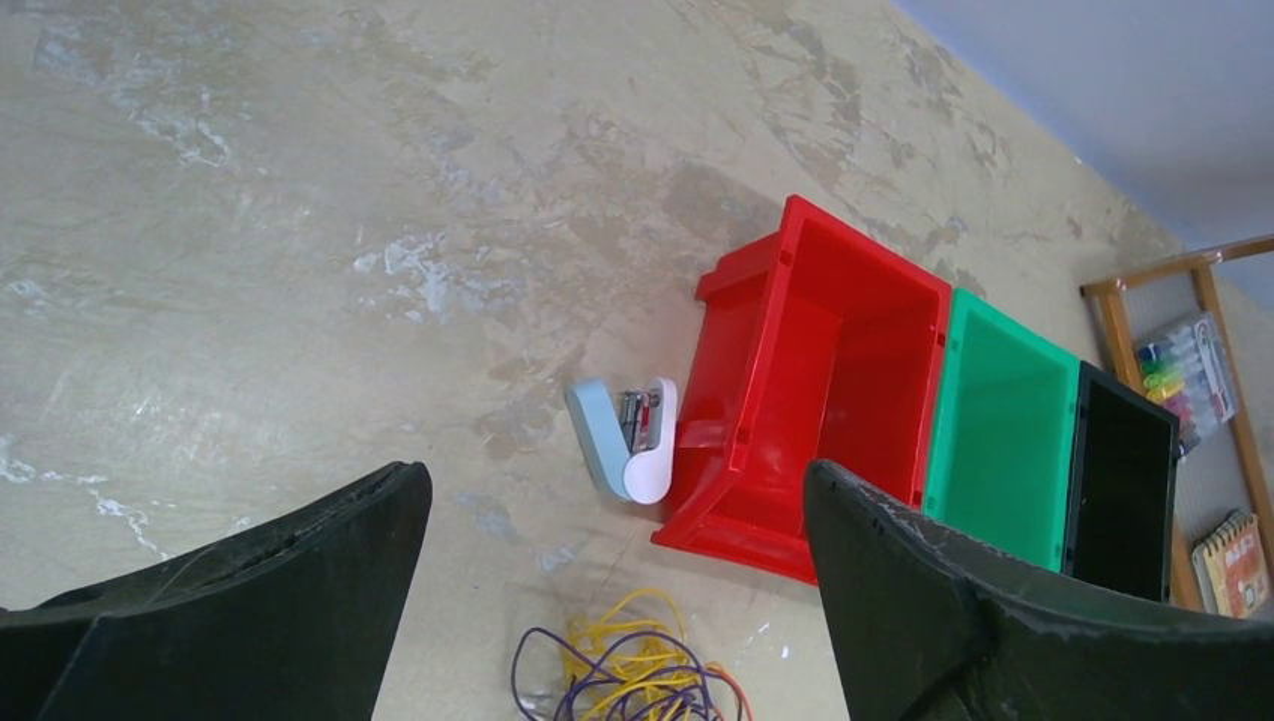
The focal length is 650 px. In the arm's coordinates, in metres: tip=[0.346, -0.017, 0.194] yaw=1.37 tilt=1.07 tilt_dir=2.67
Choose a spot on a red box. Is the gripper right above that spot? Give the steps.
Red box: pixel (816, 374)
Where the gripper would land: (458, 479)
Offset right in the image ≈ 0.217 m
Offset up in the image ≈ 0.068 m
Image right, in the arm's axes = (cos(yaw), sin(yaw)) = (cos(1.37), sin(1.37)) = (0.199, 0.980)
Image up, in the arm's axes = (-sin(yaw), cos(yaw)) = (-0.980, 0.199)
Move = offset right × image right + offset up × image up = 0.217 × (0.199, 0.980) + 0.068 × (-0.980, 0.199) = (-0.023, 0.226) m
New position = tip + move = (0.346, -0.017) + (-0.023, 0.226) = (0.323, 0.209) m
Length of the move = √((-0.023)² + 0.226²) = 0.227 m
Lined up (within 0.02 m)? 0.227 ≥ 0.02, so no
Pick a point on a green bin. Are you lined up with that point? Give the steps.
Green bin: pixel (996, 488)
Where the gripper would land: (458, 479)
Offset right in the image ≈ 0.337 m
Offset up in the image ≈ -0.004 m
Image right, in the arm's axes = (cos(yaw), sin(yaw)) = (cos(1.37), sin(1.37)) = (0.199, 0.980)
Image up, in the arm's axes = (-sin(yaw), cos(yaw)) = (-0.980, 0.199)
Move = offset right × image right + offset up × image up = 0.337 × (0.199, 0.980) + (-0.004) × (-0.980, 0.199) = (0.071, 0.329) m
New position = tip + move = (0.346, -0.017) + (0.071, 0.329) = (0.417, 0.312) m
Length of the move = √(0.071² + 0.329²) = 0.337 m
Lined up (within 0.02 m)? 0.337 ≥ 0.02, so no
